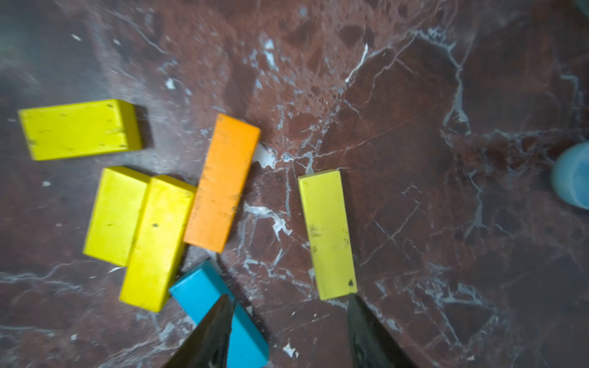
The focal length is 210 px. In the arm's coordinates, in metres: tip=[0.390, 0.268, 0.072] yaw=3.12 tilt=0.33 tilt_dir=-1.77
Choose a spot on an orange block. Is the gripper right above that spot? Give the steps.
Orange block: at (236, 137)
Going straight down, the gripper lands at: (283, 240)
Error right in the picture ≈ -0.033 m
Error up in the picture ≈ 0.072 m
Picture right, in the arm's axes = (cos(yaw), sin(yaw)) = (cos(3.12), sin(3.12)) = (-1.000, 0.022)
Picture up, in the arm's axes = (-sin(yaw), cos(yaw)) = (-0.022, -1.000)
Move = error right * picture right + error up * picture up = -0.033 * (-1.000, 0.022) + 0.072 * (-0.022, -1.000) = (0.031, -0.073) m
Target = tip + move = (0.390, 0.268) + (0.031, -0.073) = (0.421, 0.195) m
Length of the move = sqrt(0.031^2 + (-0.073)^2) = 0.079 m
Lined up (within 0.02 m)? 0.079 >= 0.02, so no
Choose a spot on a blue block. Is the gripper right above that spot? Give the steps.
Blue block: at (197, 290)
Going straight down, the gripper lands at: (283, 240)
Error right in the picture ≈ -0.063 m
Error up in the picture ≈ -0.030 m
Picture right, in the arm's axes = (cos(yaw), sin(yaw)) = (cos(3.12), sin(3.12)) = (-1.000, 0.022)
Picture up, in the arm's axes = (-sin(yaw), cos(yaw)) = (-0.022, -1.000)
Move = error right * picture right + error up * picture up = -0.063 * (-1.000, 0.022) + (-0.030) * (-0.022, -1.000) = (0.064, 0.029) m
Target = tip + move = (0.390, 0.268) + (0.064, 0.029) = (0.454, 0.297) m
Length of the move = sqrt(0.064^2 + 0.029^2) = 0.070 m
Lined up (within 0.02 m)? 0.070 >= 0.02, so no
